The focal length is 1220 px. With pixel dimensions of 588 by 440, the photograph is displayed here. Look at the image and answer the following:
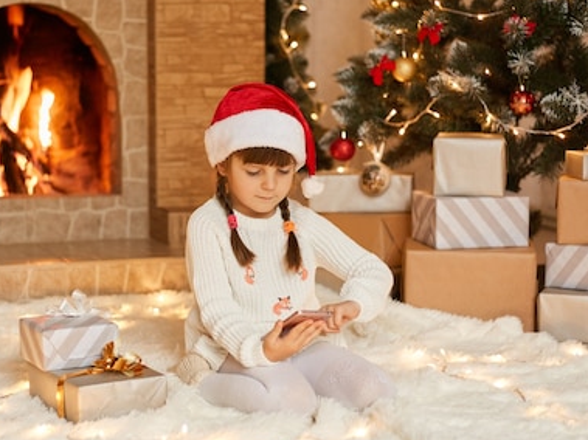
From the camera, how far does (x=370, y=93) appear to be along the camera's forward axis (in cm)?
483

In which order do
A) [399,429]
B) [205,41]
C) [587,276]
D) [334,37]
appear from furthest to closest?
[334,37] > [205,41] > [587,276] > [399,429]

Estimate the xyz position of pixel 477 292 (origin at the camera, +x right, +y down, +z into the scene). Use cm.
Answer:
(60, 24, 407)

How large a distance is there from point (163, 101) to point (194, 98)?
14 cm

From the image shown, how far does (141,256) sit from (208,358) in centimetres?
165

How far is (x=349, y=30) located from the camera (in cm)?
649

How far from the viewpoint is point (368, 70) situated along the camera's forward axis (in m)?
4.81

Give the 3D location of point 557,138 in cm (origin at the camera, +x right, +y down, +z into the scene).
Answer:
(97, -30, 455)

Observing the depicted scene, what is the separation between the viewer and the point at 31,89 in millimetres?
5318

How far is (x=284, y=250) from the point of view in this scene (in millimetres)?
3192

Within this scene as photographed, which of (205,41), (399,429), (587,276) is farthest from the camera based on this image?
(205,41)

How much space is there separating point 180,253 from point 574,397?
210 cm

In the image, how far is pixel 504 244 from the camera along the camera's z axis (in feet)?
13.7

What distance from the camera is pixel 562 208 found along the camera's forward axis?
4044mm

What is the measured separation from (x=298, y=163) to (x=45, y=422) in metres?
0.94

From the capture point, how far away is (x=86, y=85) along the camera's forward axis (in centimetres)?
543

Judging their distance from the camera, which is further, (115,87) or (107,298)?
(115,87)

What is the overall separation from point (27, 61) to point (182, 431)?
9.77 ft

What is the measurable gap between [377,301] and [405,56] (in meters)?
1.77

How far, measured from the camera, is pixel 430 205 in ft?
13.8

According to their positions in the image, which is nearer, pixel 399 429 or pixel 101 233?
pixel 399 429

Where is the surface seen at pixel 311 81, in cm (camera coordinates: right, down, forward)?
(8, -63, 559)

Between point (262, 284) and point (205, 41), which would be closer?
point (262, 284)
